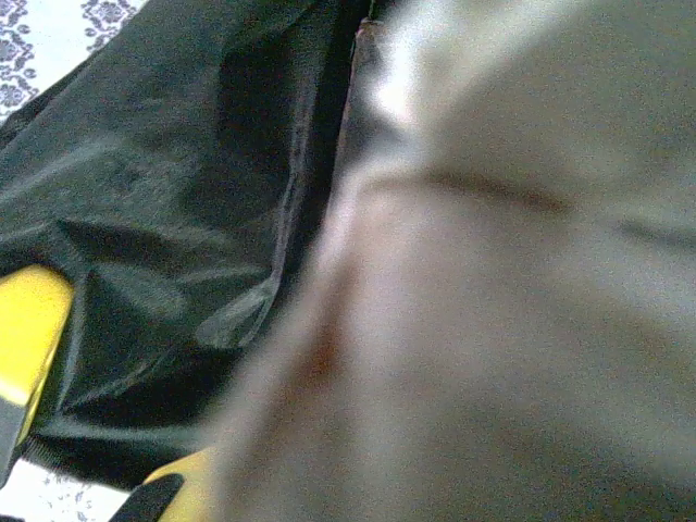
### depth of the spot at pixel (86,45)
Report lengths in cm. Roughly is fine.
59

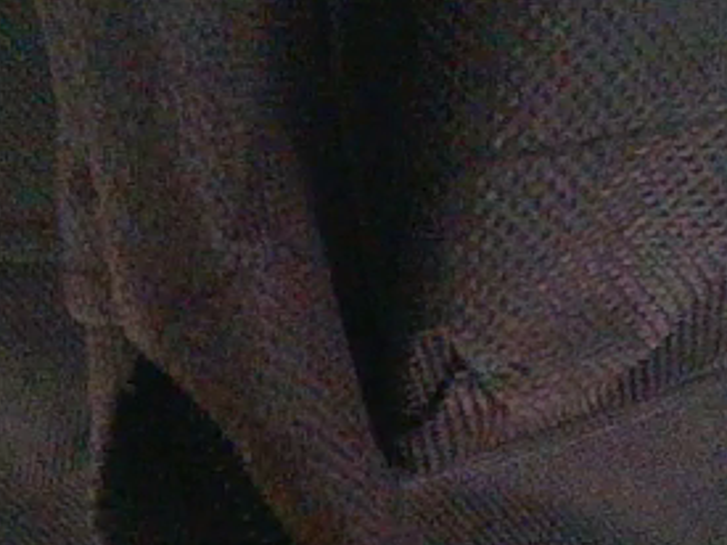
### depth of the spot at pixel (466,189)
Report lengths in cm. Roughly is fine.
10

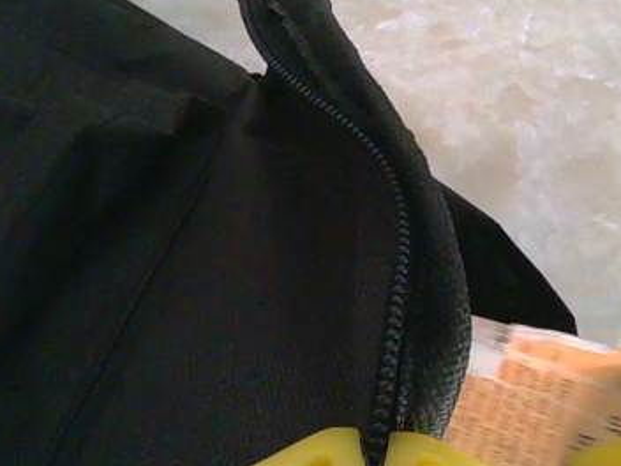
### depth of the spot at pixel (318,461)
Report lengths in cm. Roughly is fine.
8

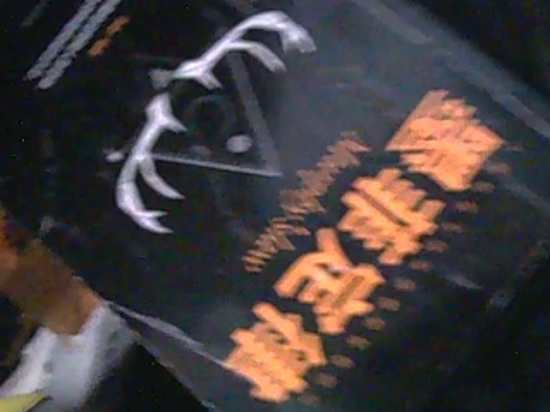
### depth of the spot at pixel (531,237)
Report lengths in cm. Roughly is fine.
21

